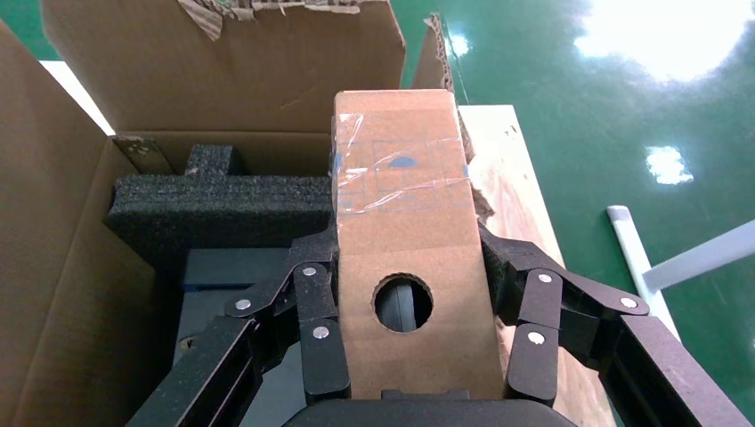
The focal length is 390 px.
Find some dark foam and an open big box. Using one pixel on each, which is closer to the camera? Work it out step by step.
Dark foam: pixel (223, 209), depth ≈ 35.7 cm
Open big box: pixel (54, 250), depth ≈ 29.5 cm
Compare the depths: 29.5 < 35.7
Closer: open big box
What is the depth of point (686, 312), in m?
1.283
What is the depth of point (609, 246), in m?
1.437
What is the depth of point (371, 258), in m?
0.131
